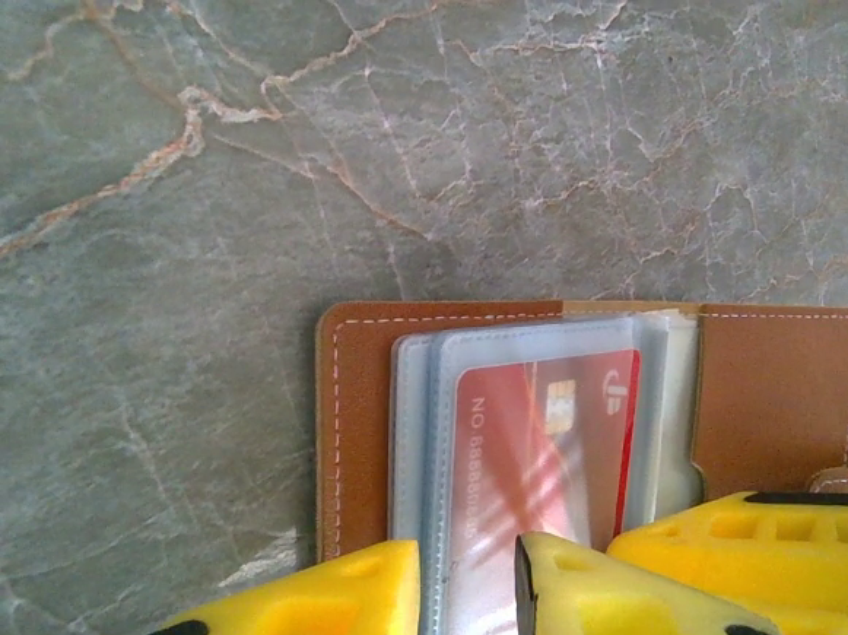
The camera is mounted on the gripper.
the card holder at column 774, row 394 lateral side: right
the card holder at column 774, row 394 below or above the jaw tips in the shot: above
